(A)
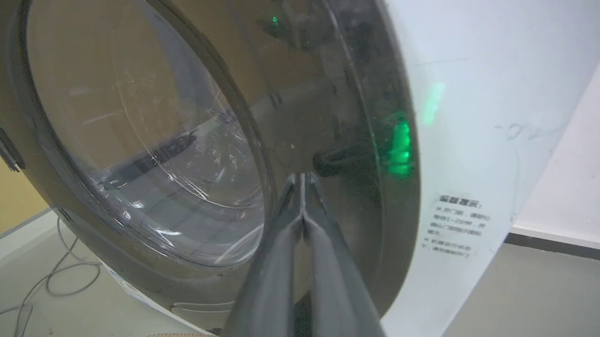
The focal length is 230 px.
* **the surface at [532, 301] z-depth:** 537 mm.
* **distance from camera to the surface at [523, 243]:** 664 mm.
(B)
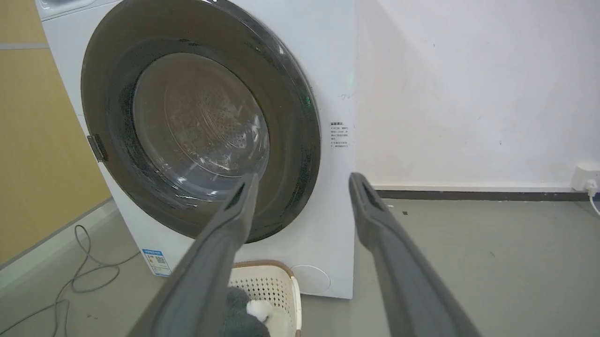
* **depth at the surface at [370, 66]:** 792 mm.
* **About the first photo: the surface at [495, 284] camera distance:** 584 mm.
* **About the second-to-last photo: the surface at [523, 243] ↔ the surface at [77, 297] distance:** 1279 mm.
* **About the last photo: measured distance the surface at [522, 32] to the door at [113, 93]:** 1120 mm.
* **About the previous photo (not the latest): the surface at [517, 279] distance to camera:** 589 mm.
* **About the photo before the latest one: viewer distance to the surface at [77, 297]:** 579 mm.
